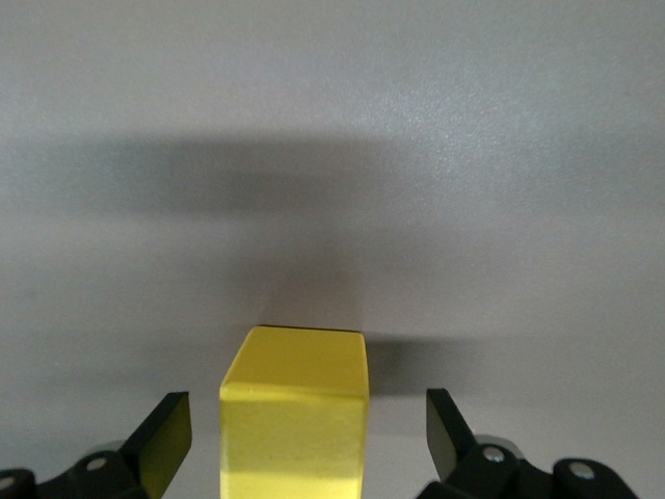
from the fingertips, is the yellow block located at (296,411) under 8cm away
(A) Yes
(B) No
A

